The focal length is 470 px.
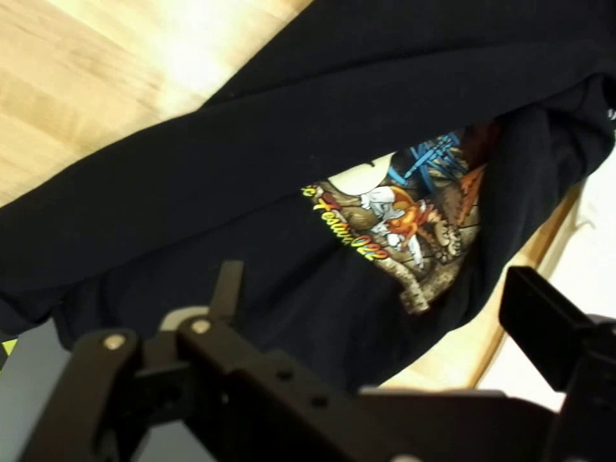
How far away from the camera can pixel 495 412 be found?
91mm

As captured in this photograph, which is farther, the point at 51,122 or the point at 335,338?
the point at 335,338

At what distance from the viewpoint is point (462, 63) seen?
0.993 ft

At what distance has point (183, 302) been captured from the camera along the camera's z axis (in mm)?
356

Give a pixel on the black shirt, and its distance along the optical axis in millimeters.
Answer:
(187, 187), 311 millimeters

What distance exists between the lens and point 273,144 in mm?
307

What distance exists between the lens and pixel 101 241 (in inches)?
12.11

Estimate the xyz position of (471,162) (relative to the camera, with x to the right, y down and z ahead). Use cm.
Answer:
(11.6, -4.9, 34.0)

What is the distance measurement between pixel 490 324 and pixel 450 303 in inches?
3.49

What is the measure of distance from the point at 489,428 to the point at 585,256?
328mm

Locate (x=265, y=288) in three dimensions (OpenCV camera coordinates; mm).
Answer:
(-32, 44, 358)

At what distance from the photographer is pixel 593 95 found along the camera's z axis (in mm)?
292

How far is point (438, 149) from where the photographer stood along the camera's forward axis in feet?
1.104

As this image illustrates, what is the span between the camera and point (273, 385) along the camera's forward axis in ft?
0.282

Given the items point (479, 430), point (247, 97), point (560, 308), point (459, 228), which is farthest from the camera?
point (459, 228)

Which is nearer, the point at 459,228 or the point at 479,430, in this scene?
the point at 479,430

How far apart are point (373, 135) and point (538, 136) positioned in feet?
0.338

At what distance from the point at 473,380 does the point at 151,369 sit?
373 millimetres
